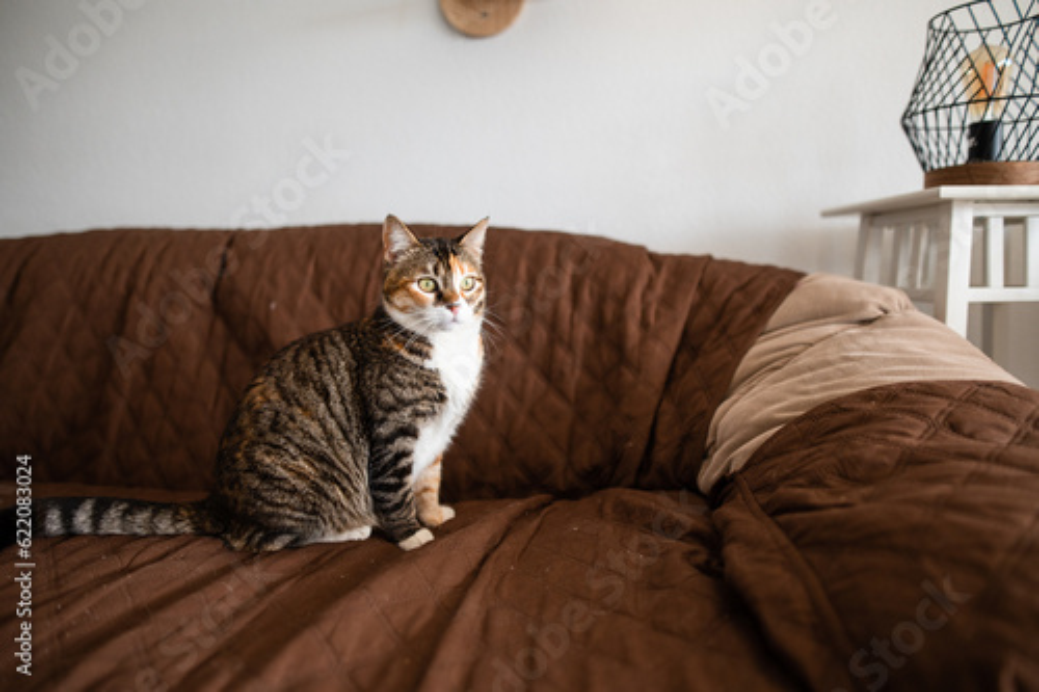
1. The cat near column 337, row 418: how wide?
[A] 26.1 centimetres
[B] 130.4 centimetres
[C] 76.2 centimetres
[D] 44.6 centimetres
A
